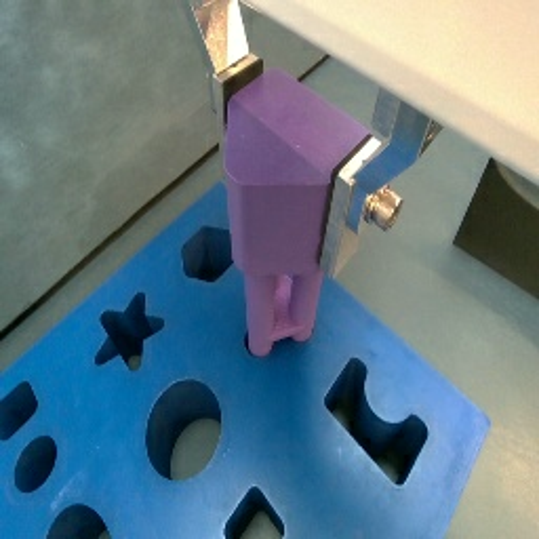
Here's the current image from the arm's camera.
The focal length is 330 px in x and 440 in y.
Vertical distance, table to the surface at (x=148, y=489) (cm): 5.0
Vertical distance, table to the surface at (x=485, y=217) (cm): 3.4
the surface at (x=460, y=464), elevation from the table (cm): 4.9
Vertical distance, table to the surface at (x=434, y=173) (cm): 0.0
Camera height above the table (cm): 23.3
